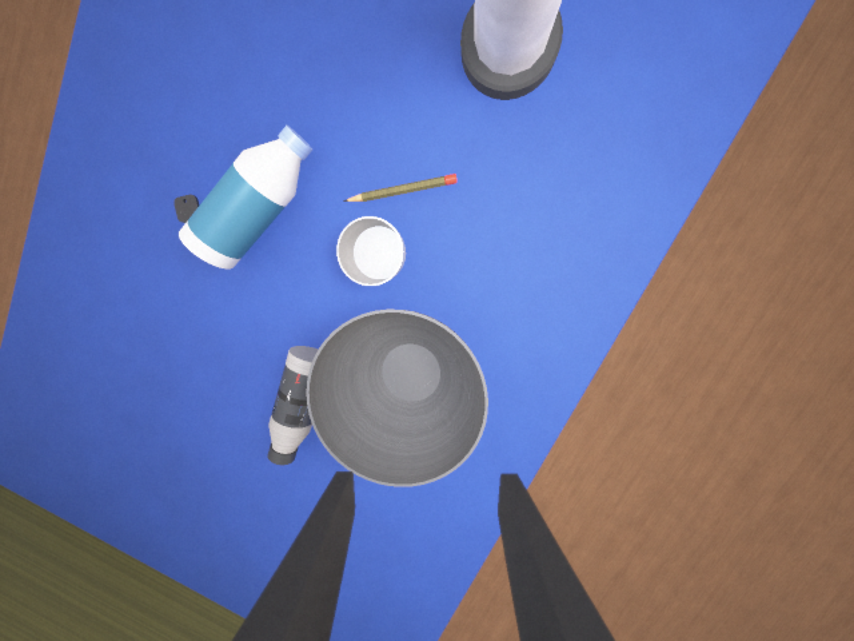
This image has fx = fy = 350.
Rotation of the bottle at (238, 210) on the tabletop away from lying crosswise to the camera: 45°
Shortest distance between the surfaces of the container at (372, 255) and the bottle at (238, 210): 6.6 centimetres
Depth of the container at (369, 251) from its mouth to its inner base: 3.4 centimetres
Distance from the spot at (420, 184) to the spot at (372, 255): 8.7 centimetres
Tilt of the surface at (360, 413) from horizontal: 58°
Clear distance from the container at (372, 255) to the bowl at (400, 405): 3.4 centimetres
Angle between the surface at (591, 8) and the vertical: 90°
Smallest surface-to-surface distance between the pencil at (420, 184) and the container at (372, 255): 2.4 centimetres
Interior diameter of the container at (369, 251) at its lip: 6.2 centimetres
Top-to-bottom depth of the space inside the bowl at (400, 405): 8.5 centimetres
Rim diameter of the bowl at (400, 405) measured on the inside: 15.5 centimetres
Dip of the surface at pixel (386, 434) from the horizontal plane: 58°
